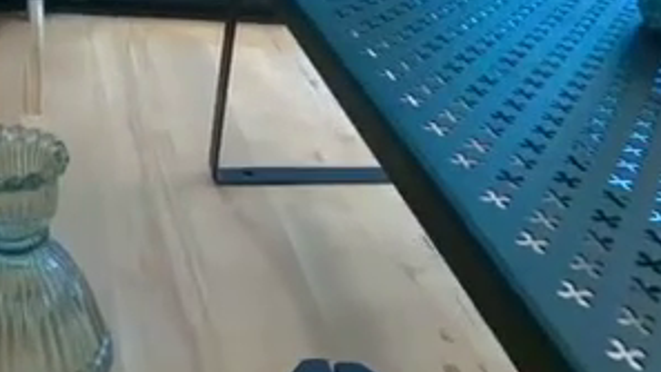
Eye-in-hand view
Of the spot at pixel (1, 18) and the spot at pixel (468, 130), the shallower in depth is the spot at pixel (468, 130).
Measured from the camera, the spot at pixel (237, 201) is 395 mm away.
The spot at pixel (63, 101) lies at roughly 457 mm from the camera.
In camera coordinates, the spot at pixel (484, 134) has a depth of 191 mm.
